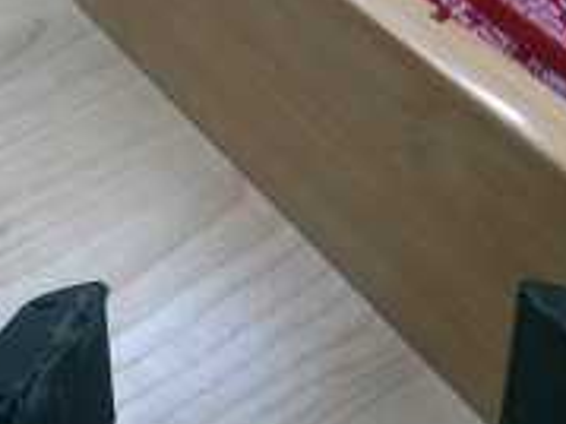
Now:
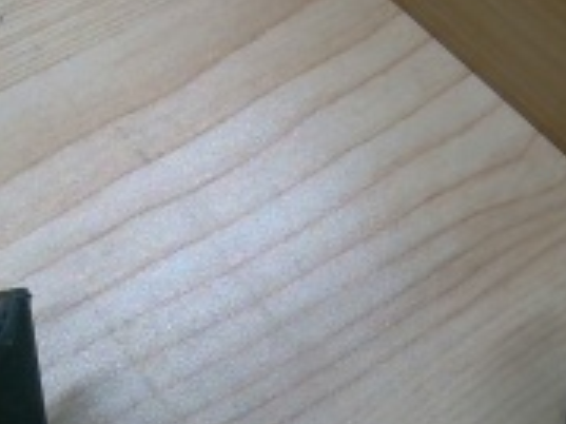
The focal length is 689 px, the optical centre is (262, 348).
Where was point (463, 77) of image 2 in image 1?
[326, 271]
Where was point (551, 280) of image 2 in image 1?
[377, 419]
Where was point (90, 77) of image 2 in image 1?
[66, 275]
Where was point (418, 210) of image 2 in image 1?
[290, 371]
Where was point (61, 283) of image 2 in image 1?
out of view
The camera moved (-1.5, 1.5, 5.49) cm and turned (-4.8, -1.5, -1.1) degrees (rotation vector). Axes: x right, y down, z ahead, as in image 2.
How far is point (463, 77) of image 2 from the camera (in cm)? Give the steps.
Match in image 1: (326, 271)
Lens distortion: small
With the camera's turn undone = (326, 271) rotated by (4.8, 1.5, 1.1) degrees = (347, 213)
Shift in y = 213 - 77 = 136 px
Pixels from centre = 213 - 348 = -135 px
Depth = (focal length * move down - pixels from centre * move ahead) / shift = (689 * 1.5 - (-135) * 5.49) / 136 = (1033.5 - (-741.15)) / 136 = 1774.65 / 136 = 13.0 cm
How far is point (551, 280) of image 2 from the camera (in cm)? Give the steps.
Match in image 1: (377, 419)
Lens distortion: small
With the camera's turn undone = (377, 419) rotated by (4.8, 1.5, 1.1) degrees = (394, 364)
Shift in x = 394 - 551 = -157 px
Pixels from centre = 394 - 262 = 132 px
Depth = (focal length * move right - pixels from centre * move ahead) / shift = (689 * (-1.5) - 132 * 5.49) / (-157) = (-1033.5 - 724.68) / (-157) = -1758.18 / (-157) = 11.2 cm
